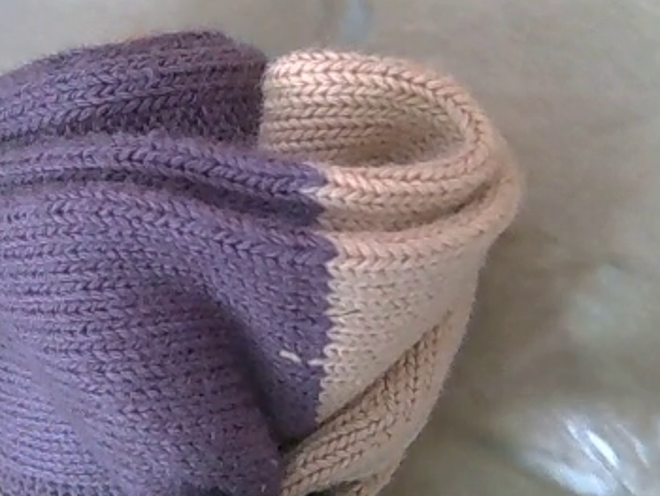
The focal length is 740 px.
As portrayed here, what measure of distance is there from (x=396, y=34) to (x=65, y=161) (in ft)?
0.168

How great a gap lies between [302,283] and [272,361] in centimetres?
1.0

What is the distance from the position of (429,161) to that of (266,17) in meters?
0.051

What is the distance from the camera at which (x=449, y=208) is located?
0.238ft

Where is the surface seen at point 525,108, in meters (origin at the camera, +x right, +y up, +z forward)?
(0.023, 0.017, 0.094)

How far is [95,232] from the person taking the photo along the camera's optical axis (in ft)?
0.225

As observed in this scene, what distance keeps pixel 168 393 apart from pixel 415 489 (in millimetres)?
52

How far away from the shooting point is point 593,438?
94 millimetres

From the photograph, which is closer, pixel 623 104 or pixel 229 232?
pixel 229 232

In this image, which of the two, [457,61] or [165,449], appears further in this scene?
[457,61]

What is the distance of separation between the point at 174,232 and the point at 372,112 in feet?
0.076

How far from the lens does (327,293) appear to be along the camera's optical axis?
67mm

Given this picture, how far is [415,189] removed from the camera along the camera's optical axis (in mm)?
69

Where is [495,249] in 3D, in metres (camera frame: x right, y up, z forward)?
(0.021, 0.000, 0.098)

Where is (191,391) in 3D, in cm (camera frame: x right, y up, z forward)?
(-1.3, -1.4, 7.0)

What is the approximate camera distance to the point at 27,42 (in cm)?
15.2

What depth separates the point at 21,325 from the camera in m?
0.074

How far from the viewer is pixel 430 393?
0.270ft

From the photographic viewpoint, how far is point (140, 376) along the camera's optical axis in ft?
0.227

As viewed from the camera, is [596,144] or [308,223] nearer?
[308,223]

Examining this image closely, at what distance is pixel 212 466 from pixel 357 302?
0.021 meters
